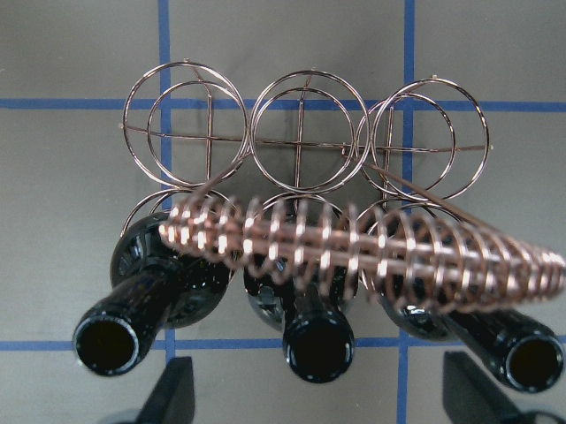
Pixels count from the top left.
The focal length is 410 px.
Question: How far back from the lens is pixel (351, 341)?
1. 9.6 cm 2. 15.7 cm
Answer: 2. 15.7 cm

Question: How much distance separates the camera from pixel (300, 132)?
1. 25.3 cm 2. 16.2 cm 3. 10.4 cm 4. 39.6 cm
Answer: 4. 39.6 cm

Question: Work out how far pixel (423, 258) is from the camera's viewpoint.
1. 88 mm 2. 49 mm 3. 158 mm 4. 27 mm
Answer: 1. 88 mm

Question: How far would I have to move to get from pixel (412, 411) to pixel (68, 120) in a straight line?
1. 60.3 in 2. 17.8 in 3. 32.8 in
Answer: 2. 17.8 in

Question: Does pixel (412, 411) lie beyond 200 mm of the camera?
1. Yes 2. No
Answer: 1. Yes

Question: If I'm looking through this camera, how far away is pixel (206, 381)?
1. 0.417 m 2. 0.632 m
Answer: 1. 0.417 m

